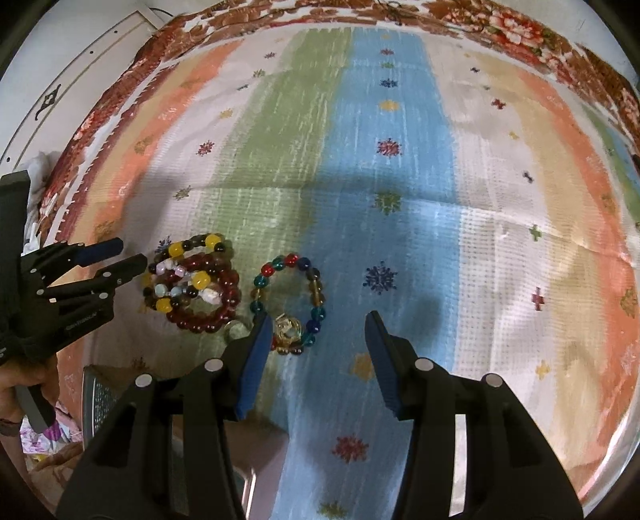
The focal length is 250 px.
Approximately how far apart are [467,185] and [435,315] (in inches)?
4.41

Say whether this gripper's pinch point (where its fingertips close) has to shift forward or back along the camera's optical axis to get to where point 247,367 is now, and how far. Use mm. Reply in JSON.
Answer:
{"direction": "back", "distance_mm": 50}

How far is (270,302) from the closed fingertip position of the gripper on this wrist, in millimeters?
54

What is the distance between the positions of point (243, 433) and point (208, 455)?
0.103m

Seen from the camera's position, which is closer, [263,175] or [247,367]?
[247,367]

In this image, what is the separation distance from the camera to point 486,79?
224 millimetres

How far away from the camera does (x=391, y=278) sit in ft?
0.529

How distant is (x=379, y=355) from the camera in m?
0.093

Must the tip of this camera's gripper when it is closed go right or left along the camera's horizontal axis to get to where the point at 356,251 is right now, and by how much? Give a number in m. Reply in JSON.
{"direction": "right", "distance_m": 0.024}

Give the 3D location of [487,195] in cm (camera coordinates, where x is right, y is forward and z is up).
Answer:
(14.1, 16.7, 5.4)

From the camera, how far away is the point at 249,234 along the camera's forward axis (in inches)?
7.38

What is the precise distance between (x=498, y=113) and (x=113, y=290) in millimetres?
418

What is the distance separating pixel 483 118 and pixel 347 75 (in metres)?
0.170

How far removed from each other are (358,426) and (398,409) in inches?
3.46

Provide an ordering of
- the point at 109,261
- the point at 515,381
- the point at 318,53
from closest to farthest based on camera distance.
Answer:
the point at 515,381 < the point at 109,261 < the point at 318,53

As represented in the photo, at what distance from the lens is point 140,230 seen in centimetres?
20.7

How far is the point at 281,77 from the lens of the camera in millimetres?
260

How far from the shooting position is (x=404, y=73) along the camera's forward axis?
0.235 m

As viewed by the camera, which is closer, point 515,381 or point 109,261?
point 515,381

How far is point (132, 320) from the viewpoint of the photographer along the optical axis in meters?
0.176

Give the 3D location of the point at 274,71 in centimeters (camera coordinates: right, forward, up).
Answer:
(-6.5, 27.0, 26.6)

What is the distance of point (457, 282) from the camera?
6.00 inches

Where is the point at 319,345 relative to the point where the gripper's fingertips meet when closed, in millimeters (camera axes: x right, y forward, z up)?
(-2, 25, -20)

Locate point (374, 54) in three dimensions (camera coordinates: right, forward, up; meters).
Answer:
(0.080, 0.260, 0.298)

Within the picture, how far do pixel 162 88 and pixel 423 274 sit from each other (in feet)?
1.839

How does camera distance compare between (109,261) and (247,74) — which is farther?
(247,74)

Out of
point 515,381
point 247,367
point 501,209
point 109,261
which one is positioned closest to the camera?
point 247,367
